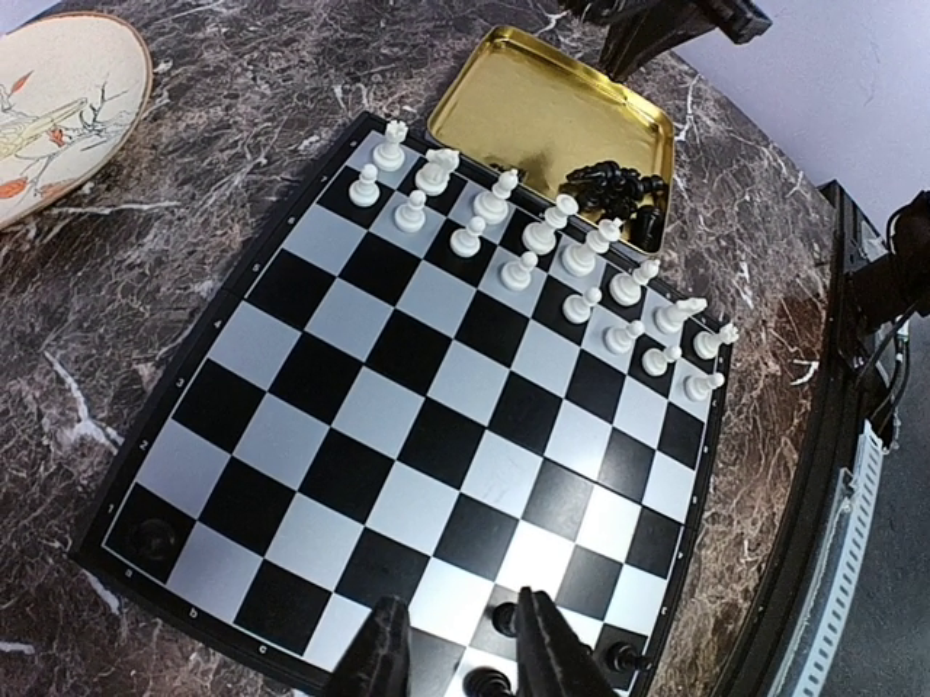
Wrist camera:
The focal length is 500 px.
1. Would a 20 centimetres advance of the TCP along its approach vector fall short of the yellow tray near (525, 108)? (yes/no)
Yes.
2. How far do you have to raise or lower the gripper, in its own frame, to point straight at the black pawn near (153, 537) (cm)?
Down by 5.2 centimetres.
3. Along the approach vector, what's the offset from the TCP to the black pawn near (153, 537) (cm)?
6.0 centimetres.
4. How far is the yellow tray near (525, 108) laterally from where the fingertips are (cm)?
Right by 4.9 centimetres.
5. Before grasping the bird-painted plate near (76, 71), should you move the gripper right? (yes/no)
No.
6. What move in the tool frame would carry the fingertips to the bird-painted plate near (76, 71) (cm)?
Left by 25.6 centimetres, up by 16.4 centimetres, forward by 22.3 centimetres.
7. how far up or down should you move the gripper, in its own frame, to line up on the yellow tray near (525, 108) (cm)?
Up by 11.4 centimetres.
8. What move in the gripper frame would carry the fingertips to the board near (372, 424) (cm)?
Left by 3.8 centimetres, down by 2.9 centimetres, forward by 11.9 centimetres.
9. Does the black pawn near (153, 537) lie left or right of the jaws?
Left.
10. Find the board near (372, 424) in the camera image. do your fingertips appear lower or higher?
Lower.
